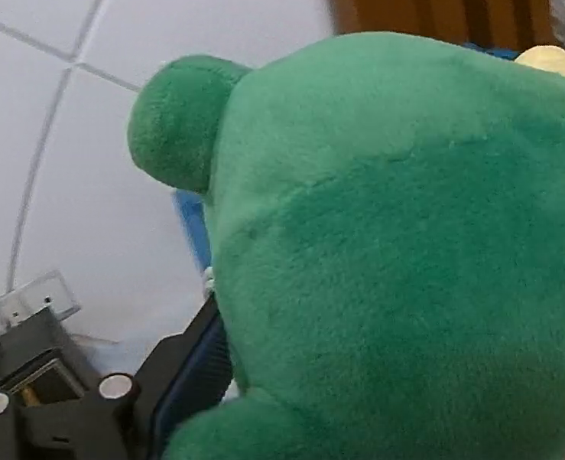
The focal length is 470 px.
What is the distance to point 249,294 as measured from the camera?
0.083m

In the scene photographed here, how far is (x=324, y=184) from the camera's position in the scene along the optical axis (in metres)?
0.078

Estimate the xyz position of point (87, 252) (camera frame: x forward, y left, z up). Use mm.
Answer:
(715, 318, -45)

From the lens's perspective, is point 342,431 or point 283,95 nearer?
point 342,431

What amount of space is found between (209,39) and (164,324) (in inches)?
18.37

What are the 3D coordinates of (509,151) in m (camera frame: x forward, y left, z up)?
(0.072, -0.038, 0.013)

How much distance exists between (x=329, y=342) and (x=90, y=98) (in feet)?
2.205

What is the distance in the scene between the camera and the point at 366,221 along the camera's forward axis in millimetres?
74

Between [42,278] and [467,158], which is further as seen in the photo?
[42,278]

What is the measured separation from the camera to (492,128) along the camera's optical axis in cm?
7.4

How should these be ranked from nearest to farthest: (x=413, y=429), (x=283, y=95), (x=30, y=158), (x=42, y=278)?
(x=413, y=429)
(x=283, y=95)
(x=30, y=158)
(x=42, y=278)

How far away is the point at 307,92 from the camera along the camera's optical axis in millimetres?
89

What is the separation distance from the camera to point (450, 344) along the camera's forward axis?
0.069 meters

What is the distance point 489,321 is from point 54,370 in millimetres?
568

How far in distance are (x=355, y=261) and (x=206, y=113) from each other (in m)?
0.054

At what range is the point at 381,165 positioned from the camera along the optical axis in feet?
0.246

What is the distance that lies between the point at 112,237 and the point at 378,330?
718 millimetres

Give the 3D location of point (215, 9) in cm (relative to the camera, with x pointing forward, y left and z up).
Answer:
(67.3, 12.0, 33.1)

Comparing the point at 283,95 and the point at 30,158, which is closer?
the point at 283,95

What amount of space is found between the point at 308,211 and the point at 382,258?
1.5 centimetres

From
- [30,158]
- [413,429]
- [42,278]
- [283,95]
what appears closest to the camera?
[413,429]

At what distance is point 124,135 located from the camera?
2.244 ft

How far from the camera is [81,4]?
0.582 metres
